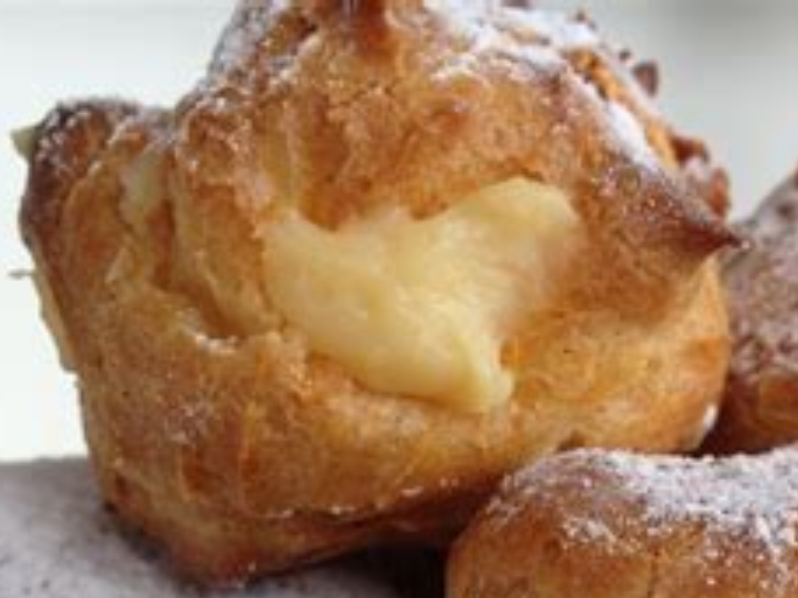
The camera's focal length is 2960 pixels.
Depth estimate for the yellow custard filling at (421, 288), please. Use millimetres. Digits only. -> 234
